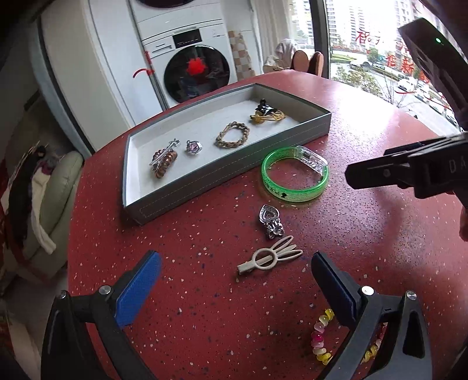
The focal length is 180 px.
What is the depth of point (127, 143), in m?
0.267
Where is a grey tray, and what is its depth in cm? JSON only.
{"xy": [222, 168], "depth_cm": 18.8}
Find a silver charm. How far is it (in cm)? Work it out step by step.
Position in the image: (271, 221)
Opposite edges: (261, 223), (280, 218)
Apparent size = √((280 - 261)² + (223 - 218)²) = 20 px
True size ≈ 1.8 cm
Depth = focal length × true size / apparent size = 180 × 1.8 / 20 = 16.2 cm
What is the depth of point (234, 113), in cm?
31.4
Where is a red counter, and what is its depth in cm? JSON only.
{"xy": [205, 336], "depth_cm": 11.0}
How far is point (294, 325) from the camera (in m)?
0.105
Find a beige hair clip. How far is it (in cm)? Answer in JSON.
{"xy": [269, 259], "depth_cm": 13.9}
